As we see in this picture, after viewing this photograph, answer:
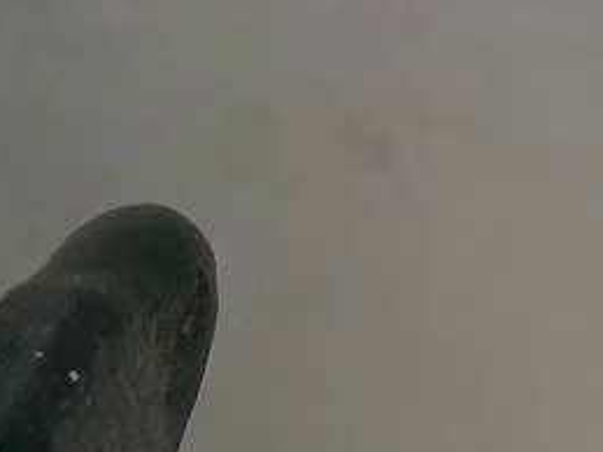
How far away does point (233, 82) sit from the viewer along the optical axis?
0.513 metres

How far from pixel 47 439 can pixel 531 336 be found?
36.8 centimetres

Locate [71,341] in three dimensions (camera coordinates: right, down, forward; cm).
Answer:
(-1.7, 0.9, 7.4)

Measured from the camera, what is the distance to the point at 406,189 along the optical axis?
446 mm

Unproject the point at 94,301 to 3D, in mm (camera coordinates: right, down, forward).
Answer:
(-16, 6, 79)

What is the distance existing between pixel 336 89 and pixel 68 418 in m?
0.404

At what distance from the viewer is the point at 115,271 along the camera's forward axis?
0.087m

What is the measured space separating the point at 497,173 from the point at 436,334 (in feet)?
0.293

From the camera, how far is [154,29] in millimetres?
551

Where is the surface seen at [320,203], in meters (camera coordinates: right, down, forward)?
(0.011, -0.011, 0.487)

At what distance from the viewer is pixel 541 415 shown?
0.419m

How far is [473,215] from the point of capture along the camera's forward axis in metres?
0.422

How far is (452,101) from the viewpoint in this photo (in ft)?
1.366

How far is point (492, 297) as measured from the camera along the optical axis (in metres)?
0.424

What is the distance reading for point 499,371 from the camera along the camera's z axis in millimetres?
430
